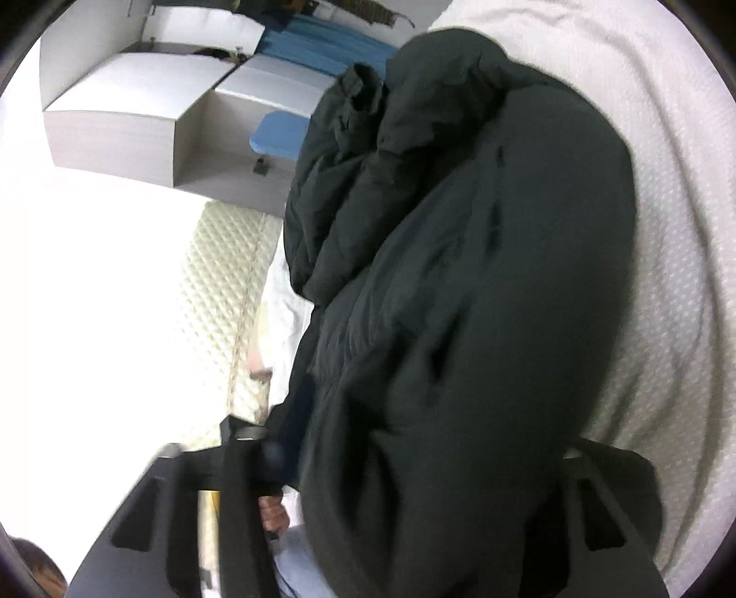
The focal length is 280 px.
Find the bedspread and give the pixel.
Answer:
[667, 239]

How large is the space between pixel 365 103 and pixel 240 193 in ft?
4.707

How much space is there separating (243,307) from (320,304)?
0.852 meters

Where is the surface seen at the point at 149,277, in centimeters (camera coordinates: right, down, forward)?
(-105.5, -14.9, 107.4)

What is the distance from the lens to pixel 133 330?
3.146ft

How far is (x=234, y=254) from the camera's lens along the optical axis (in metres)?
1.231

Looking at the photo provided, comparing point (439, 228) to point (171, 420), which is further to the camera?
point (171, 420)

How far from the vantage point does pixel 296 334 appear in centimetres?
69.3

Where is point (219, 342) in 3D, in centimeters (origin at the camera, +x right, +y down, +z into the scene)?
(-61.8, 14.7, 107.2)

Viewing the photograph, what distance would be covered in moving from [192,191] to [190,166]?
197 mm

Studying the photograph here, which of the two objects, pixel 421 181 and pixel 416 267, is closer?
pixel 416 267

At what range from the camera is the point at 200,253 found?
1.153 m

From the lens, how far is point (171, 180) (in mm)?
1153

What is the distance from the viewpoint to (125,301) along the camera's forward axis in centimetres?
98.4

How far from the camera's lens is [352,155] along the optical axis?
264 mm

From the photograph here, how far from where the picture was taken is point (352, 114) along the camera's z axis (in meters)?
0.228

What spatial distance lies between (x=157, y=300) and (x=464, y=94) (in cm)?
132.5

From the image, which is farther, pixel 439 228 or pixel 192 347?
pixel 192 347
